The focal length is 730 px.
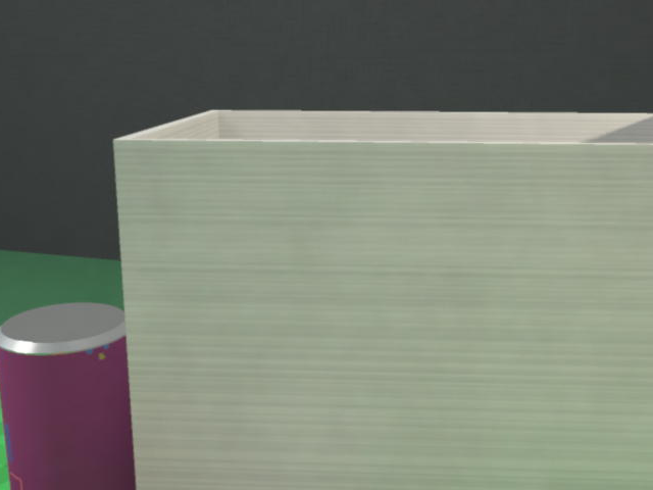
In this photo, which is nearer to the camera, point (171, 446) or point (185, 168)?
point (185, 168)

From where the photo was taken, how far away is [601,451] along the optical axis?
1.055 ft

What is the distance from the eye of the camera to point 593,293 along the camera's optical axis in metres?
0.305

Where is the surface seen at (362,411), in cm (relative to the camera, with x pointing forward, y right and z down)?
(32.3, 1.6, 7.4)

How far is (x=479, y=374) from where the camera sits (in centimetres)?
31.6

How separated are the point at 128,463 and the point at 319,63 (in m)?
2.514

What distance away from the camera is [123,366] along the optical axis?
15.84 inches

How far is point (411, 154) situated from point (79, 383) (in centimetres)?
21.6

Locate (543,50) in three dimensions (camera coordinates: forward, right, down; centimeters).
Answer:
(255.1, 76.0, -68.1)

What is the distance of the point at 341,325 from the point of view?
1.028ft

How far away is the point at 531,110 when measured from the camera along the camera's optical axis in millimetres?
2608

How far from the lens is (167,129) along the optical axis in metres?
0.362

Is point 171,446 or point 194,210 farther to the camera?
point 171,446

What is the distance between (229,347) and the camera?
318mm

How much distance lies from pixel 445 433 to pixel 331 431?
0.167ft

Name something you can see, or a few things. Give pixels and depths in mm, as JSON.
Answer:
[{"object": "can", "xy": [66, 398], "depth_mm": 382}]
